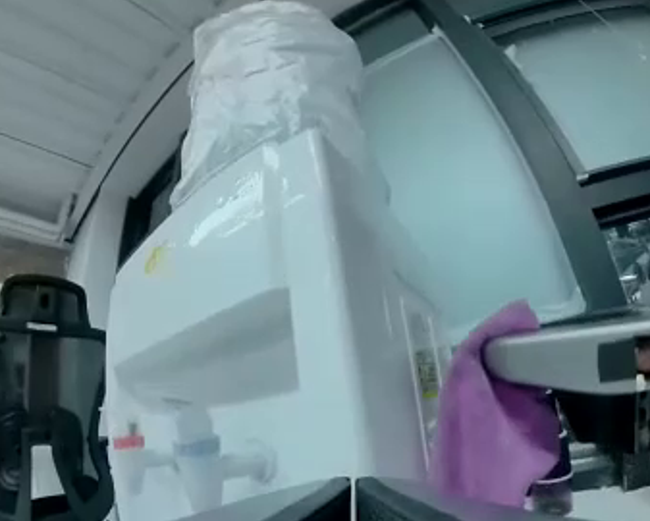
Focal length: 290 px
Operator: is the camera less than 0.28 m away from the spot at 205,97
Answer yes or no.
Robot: No.
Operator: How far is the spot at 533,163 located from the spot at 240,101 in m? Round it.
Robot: Estimated: 0.72 m.
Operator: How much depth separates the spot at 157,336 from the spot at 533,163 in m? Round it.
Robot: By about 0.48 m.
